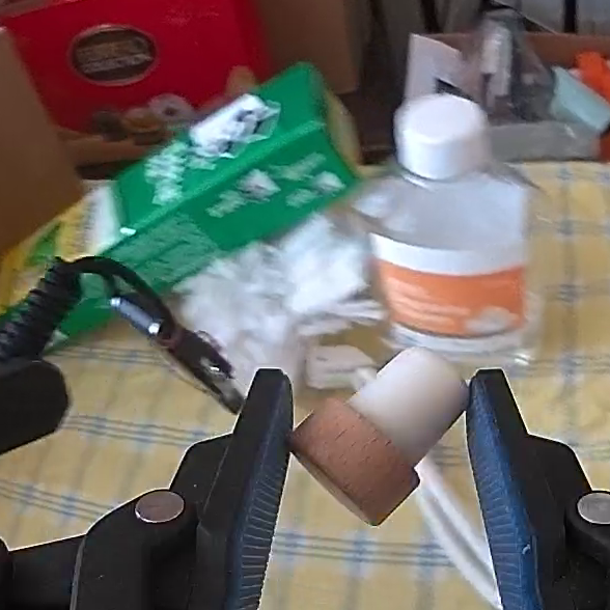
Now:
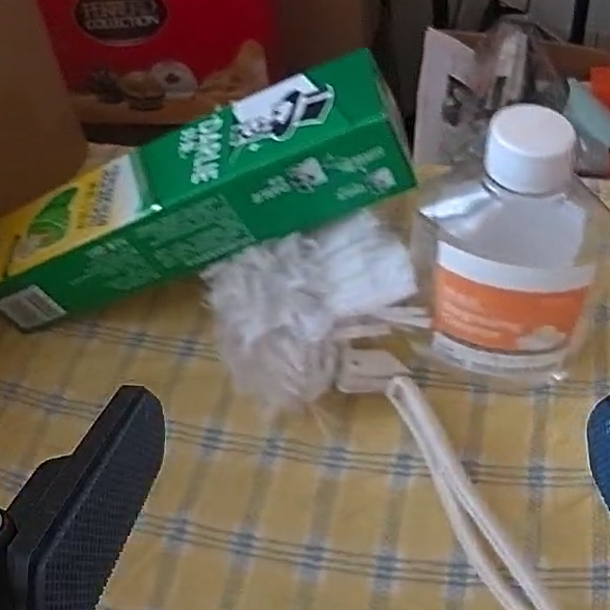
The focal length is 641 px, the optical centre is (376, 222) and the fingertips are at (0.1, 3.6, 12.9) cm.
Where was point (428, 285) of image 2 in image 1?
[376, 278]
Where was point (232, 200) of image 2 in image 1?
[194, 217]
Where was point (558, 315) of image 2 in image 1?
[502, 296]
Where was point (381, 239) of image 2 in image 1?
[333, 239]
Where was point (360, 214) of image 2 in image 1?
[314, 218]
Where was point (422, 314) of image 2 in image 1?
[376, 307]
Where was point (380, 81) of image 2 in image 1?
[328, 92]
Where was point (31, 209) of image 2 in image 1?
[26, 244]
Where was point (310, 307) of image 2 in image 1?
[271, 309]
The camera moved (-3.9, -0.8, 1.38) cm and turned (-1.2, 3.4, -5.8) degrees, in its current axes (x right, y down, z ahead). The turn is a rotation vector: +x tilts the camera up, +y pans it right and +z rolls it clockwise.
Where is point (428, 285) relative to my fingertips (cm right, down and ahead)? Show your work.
In image 1: (376, 278)
Lens distortion: small
Corrected for the turn = (376, 278) rotated by (1.2, -3.4, 5.8) degrees = (333, 262)
Disparity in x = 333 - 428 = -95 px
Pixels from centre = 333 - 376 = -43 px
Depth = (focal length × move right - pixels from centre × move ahead) / disparity = (641 × (-3.9) - (-43) × 1.38) / (-95) = (-2499.9 - (-59.34)) / (-95) = -2440.56 / (-95) = 25.7 cm
Right of the camera = (x - centre x) × depth / focal length = (428 - 376) × 25.7 / 641 = 2.1 cm
Down from the camera = (y - centre y) × depth / focal length = (285 - 222) × 25.7 / 641 = 2.5 cm
Offset = (right, down, depth) - fingertips = (2.1, 2.5, 25.7) - (0.1, 3.6, 12.9) = (2.0, -1.1, 12.8) cm
Would closing now pinch that exact spot? no
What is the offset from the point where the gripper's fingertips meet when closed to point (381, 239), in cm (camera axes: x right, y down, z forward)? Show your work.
In image 1: (333, 239)
Lens distortion: small
Corrected for the turn = (333, 239) rotated by (1.2, -3.4, 5.8) degrees = (294, 219)
Disparity in x = 294 - 381 = -87 px
Pixels from centre = 294 - 376 = -82 px
Depth = (focal length × move right - pixels from centre × move ahead) / disparity = (641 × (-3.9) - (-82) × 1.38) / (-87) = (-2499.9 - (-113.16)) / (-87) = -2386.74 / (-87) = 27.4 cm
Right of the camera = (x - centre x) × depth / focal length = (381 - 376) × 27.4 / 641 = 0.2 cm
Down from the camera = (y - centre y) × depth / focal length = (239 - 222) × 27.4 / 641 = 0.7 cm
Offset = (right, down, depth) - fingertips = (0.2, 0.7, 27.4) - (0.1, 3.6, 12.9) = (0.1, -2.9, 14.5) cm
Would closing now pinch that exact spot? no
